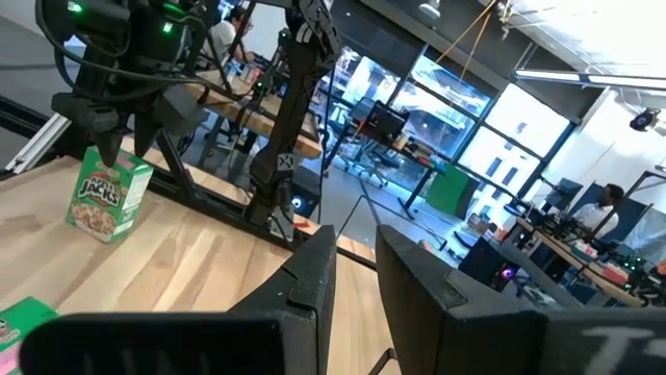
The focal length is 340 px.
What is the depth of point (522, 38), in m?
4.283
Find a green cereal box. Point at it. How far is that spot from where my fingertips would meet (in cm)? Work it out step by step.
Where the fingertips would meet: at (364, 243), depth ≈ 10.9 cm
Green cereal box: at (109, 191), depth ≈ 45.7 cm
Ahead = object depth - fingertip depth = 45.7 - 10.9 = 34.8 cm
Right of the fingertips ≈ -31.0 cm
Down from the fingertips ≈ -1.0 cm
Straight-line distance = sqrt(ahead^2 + right^2 + down^2) = sqrt(34.8^2 + (-31.0)^2 + (-1.0)^2) = 46.6 cm
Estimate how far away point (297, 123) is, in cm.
61.9
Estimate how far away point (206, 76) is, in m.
1.723
